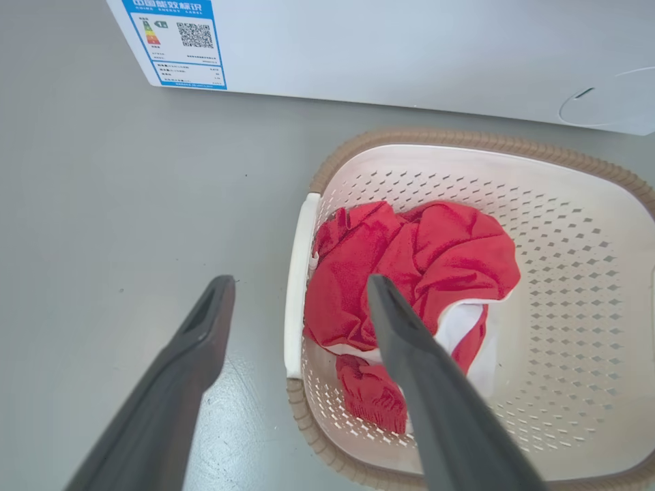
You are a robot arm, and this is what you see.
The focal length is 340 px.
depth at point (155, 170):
345 mm
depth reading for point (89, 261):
319 mm
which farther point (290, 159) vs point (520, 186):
point (290, 159)
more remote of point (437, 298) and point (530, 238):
point (530, 238)
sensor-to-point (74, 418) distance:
295 mm
